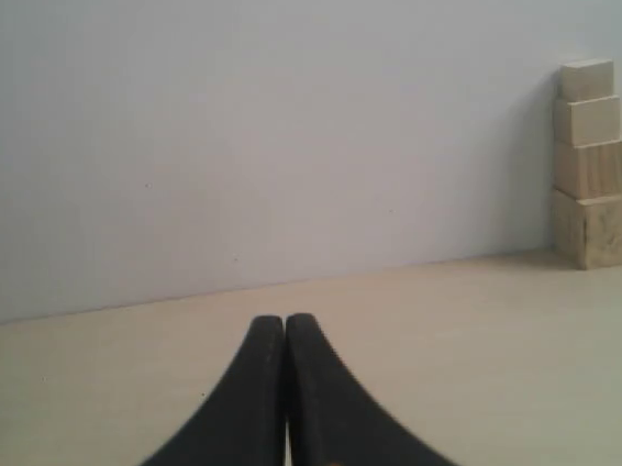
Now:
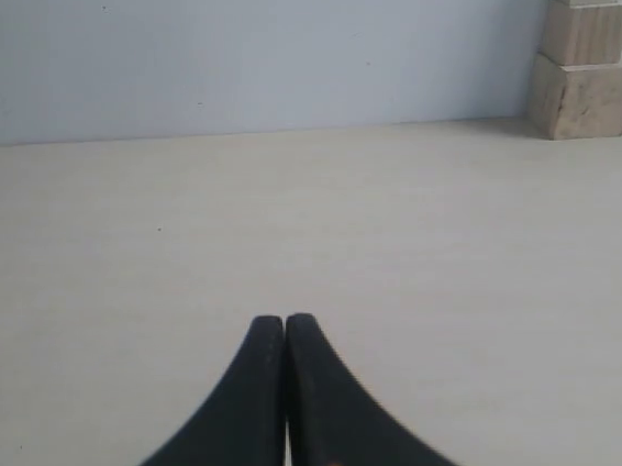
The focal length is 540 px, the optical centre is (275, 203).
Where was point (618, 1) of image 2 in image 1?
[619, 138]
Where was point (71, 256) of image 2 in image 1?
[118, 428]
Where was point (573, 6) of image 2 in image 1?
[576, 145]
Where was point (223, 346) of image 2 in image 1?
out of view
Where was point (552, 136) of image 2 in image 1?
[583, 266]
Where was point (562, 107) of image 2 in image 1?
[587, 238]
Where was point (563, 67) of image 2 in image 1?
[579, 201]
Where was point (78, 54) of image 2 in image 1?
[123, 226]
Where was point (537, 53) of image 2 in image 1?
[554, 189]
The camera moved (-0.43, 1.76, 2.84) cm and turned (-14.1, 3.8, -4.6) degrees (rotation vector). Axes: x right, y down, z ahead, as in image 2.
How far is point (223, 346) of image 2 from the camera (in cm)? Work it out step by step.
In image 1: out of view, so can't triangulate
Estimated depth ≈ 37.1 cm
